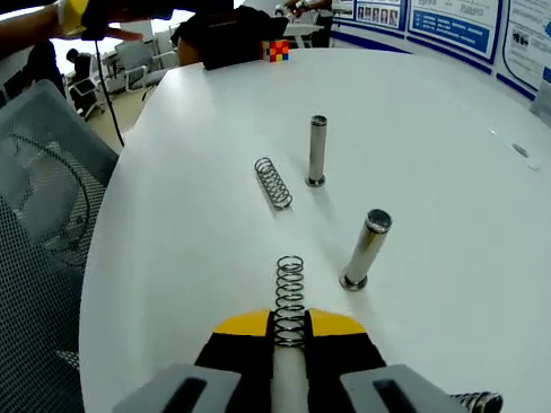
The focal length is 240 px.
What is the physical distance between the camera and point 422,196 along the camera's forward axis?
0.585ft

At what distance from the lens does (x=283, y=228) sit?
0.547 ft

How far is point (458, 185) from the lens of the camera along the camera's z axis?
0.18 m

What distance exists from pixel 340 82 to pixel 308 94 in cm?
9.4

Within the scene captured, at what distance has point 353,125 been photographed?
266mm

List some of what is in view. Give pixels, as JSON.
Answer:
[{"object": "mesh chair", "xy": [16, 213]}]

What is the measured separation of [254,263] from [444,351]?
0.434 feet

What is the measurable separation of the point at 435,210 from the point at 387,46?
10.656 feet

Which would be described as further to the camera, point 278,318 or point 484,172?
point 484,172

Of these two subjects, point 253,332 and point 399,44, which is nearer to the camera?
point 253,332

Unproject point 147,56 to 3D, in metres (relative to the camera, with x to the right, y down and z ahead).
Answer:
(-1.546, -1.731, 2.101)

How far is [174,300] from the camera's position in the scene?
0.13m

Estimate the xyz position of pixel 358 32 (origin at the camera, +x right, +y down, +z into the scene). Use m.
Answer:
(1.205, -2.625, 2.719)

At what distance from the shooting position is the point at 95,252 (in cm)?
15.8

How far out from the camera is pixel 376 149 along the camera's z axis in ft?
0.75

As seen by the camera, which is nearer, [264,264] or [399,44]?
[264,264]

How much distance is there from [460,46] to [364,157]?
2.46m

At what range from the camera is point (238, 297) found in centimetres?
13.3
